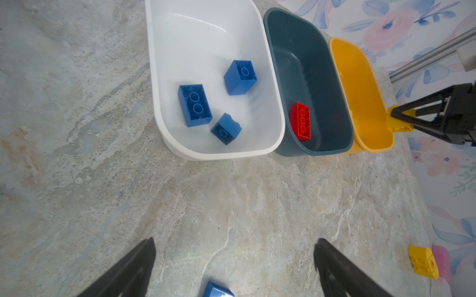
Q: If the blue brick at (227, 129) stays put and the red lego at (300, 120) is nudged sideways toward it, is the red lego at (300, 120) nudged left or right?
A: left
Q: Is the red lego at (300, 120)'s center x pixel coordinate greater than the blue brick at (227, 129)'s?
A: yes
